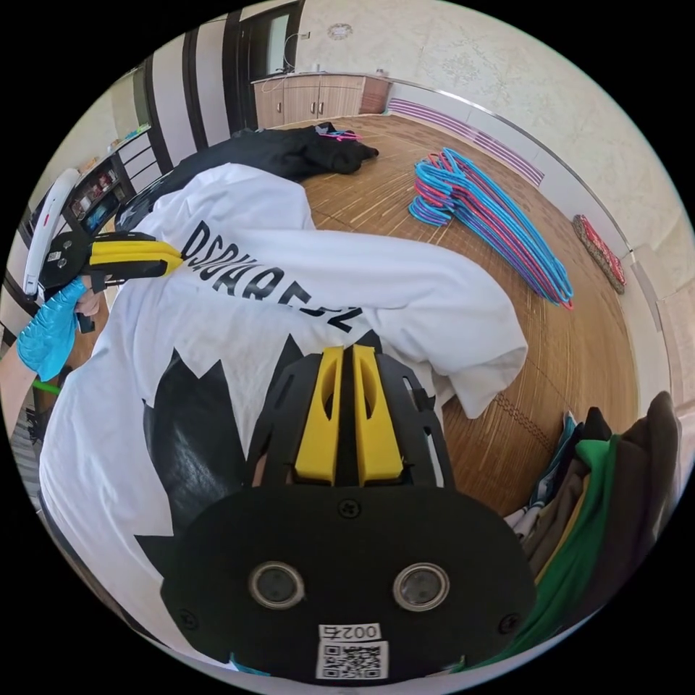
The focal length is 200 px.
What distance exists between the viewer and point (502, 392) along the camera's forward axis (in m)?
0.216

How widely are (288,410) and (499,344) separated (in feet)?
0.519

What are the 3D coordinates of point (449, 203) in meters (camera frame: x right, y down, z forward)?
(0.157, -0.234, 0.247)

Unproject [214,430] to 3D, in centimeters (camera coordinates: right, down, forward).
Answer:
(-12.5, 7.3, 15.3)

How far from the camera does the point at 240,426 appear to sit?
0.160 metres

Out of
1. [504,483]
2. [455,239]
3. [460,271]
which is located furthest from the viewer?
[455,239]

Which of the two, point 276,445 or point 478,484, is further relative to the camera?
point 478,484

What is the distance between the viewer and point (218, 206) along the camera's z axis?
0.195 metres

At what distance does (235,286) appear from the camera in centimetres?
17.7

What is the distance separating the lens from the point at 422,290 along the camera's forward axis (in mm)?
162

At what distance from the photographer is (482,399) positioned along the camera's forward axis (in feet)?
0.552

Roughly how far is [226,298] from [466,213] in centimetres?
43.6

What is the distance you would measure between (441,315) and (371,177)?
1.311 ft

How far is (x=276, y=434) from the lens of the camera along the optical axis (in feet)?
0.222

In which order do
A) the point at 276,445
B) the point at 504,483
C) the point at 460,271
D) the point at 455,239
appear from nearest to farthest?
the point at 276,445 < the point at 460,271 < the point at 504,483 < the point at 455,239

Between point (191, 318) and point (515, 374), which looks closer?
point (515, 374)

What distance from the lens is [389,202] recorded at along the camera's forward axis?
31.1 cm

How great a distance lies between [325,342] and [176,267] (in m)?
0.228

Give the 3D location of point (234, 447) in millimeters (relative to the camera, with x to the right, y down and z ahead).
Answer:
(-103, 86, 151)

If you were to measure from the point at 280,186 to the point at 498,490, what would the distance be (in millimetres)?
466

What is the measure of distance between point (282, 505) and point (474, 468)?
227mm

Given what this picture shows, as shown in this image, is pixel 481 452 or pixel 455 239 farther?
pixel 455 239

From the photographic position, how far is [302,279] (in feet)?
0.565
